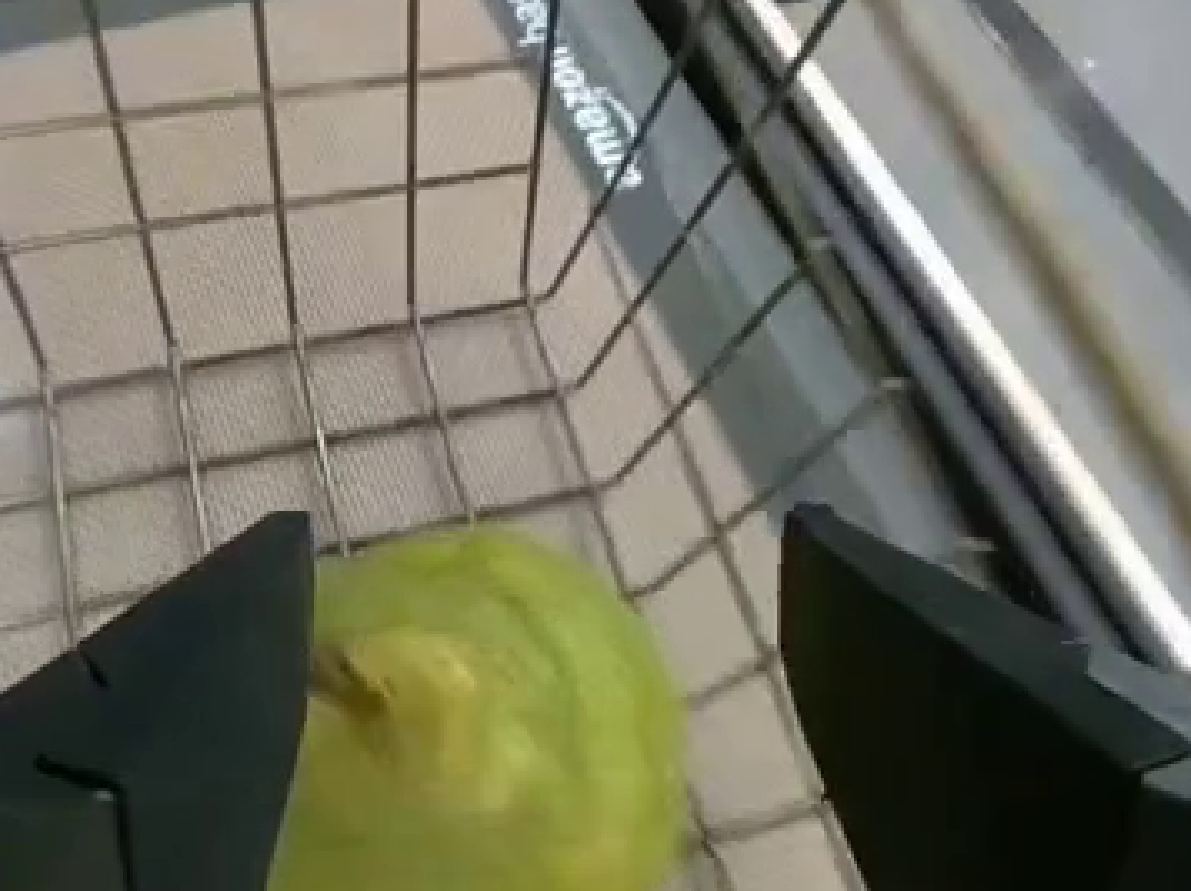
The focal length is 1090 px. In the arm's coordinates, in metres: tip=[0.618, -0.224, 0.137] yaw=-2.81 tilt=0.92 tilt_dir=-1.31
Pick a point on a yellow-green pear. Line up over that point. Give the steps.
Yellow-green pear: at (472, 759)
Spot straight below the gripper: (512, 702)
Offset right in the picture ≈ -0.005 m
Offset up in the picture ≈ -0.008 m
Picture right, in the arm's axes = (cos(yaw), sin(yaw)) = (cos(-2.81), sin(-2.81)) = (-0.946, -0.326)
Picture up, in the arm's axes = (-sin(yaw), cos(yaw)) = (0.326, -0.946)
Move = offset right × picture right + offset up × picture up = -0.005 × (-0.946, -0.326) + (-0.008) × (0.326, -0.946) = (0.002, 0.009) m
New position = tip + move = (0.618, -0.224) + (0.002, 0.009) = (0.620, -0.215) m
Distance to move = √(0.002² + 0.009²) = 0.009 m
Lined up before the move (within 0.02 m)? 0.009 < 0.02, so yes
